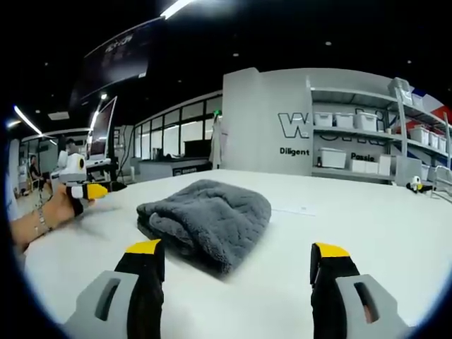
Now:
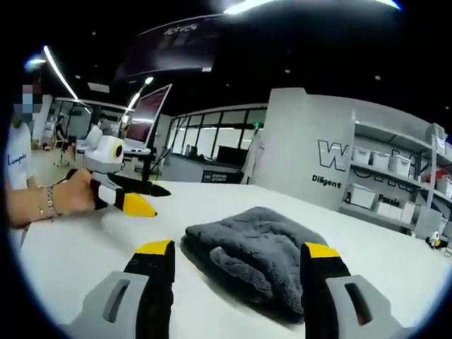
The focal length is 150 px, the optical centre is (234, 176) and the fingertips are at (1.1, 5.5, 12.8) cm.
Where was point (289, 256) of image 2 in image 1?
[216, 211]
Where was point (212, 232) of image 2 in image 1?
[154, 205]
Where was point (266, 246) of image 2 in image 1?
[195, 207]
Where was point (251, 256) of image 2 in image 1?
[174, 214]
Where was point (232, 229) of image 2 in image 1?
[174, 201]
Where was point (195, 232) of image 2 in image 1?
[141, 208]
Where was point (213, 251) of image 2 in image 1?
[151, 217]
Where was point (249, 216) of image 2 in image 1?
[189, 188]
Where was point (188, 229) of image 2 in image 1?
[138, 208]
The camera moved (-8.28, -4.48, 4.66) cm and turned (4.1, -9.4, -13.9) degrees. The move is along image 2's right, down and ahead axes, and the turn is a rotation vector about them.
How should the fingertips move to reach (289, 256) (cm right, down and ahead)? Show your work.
Match in image 1: (216, 211)
Lens distortion: too large to triangulate
Depth ≈ 18.0 cm
Right of the camera ≈ 7.8 cm
Down from the camera ≈ 11.3 cm
From the fingertips = (right, down, depth) − fingertips = (7.8, 11.3, 18.0) − (1.1, 5.5, 12.8) = (6.7, 5.8, 5.2) cm
If I closed now, would that point be between the fingertips? no
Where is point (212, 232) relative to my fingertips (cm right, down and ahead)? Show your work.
Match in image 1: (154, 205)
Lens distortion: too large to triangulate
Depth ≈ 20.9 cm
Right of the camera ≈ -3.1 cm
Down from the camera ≈ 8.4 cm
From the fingertips = (right, down, depth) − fingertips = (-3.1, 8.4, 20.9) − (1.1, 5.5, 12.8) = (-4.2, 2.9, 8.1) cm
If I closed now, would that point be between the fingertips? no
